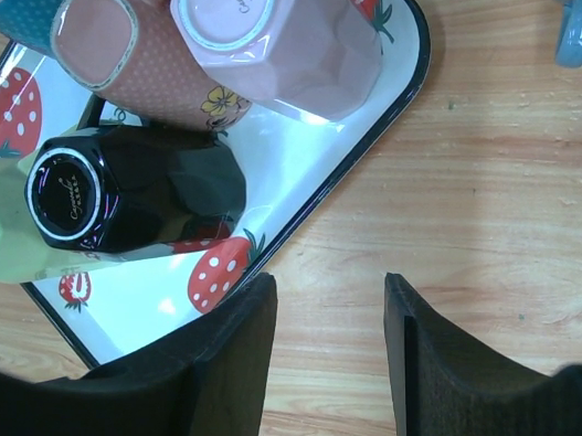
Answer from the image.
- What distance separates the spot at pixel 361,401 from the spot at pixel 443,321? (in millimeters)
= 243
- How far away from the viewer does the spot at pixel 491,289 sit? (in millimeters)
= 279
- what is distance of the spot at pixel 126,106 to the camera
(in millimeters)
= 273
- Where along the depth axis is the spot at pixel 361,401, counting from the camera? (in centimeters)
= 31.9
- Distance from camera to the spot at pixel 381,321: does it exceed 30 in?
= No
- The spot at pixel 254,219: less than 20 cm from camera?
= No
